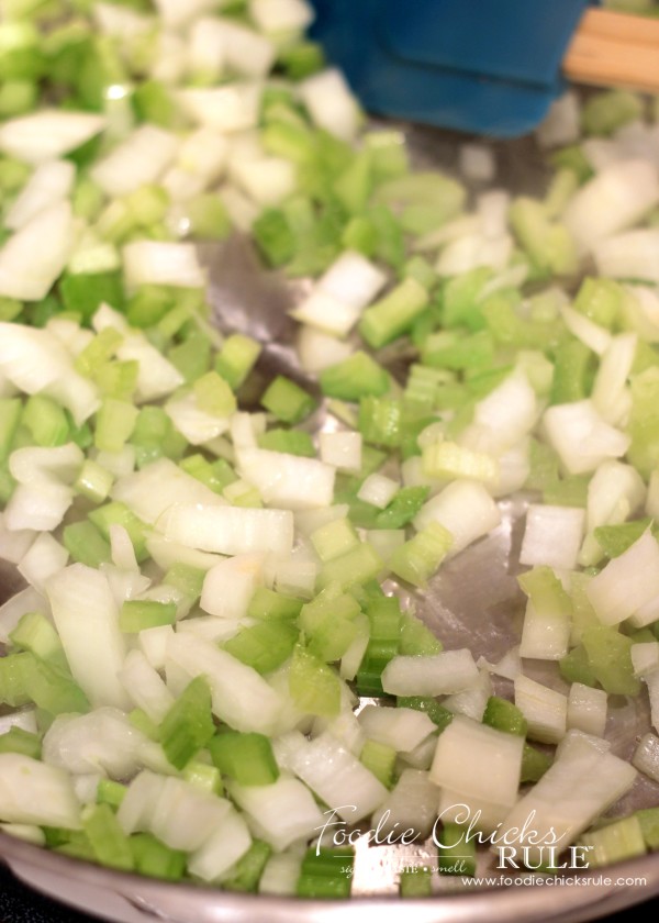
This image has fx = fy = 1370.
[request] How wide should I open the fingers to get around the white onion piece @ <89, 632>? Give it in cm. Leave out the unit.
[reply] 1.0
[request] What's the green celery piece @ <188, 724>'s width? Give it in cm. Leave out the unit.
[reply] 0.8
